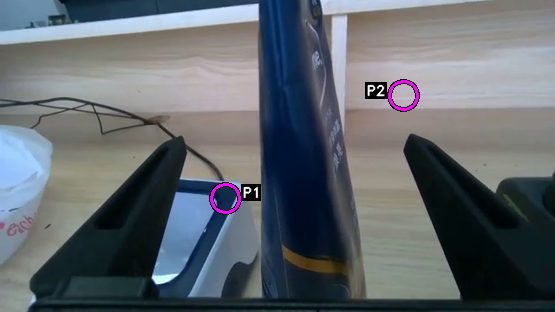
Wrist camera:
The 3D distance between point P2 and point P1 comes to 35 cm.
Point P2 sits 43 cm from the camera.
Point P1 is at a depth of 19 cm.
